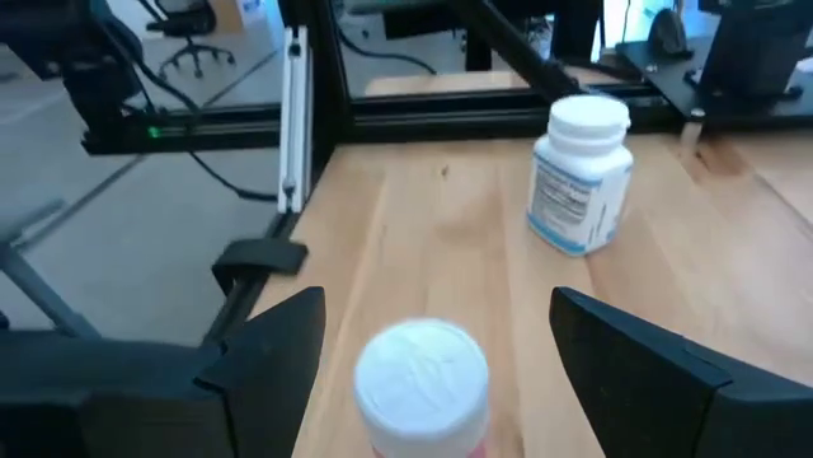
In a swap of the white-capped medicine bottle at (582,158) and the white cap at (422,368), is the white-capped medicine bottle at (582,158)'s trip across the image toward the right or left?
left
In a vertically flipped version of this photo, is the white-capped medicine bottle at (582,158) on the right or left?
right
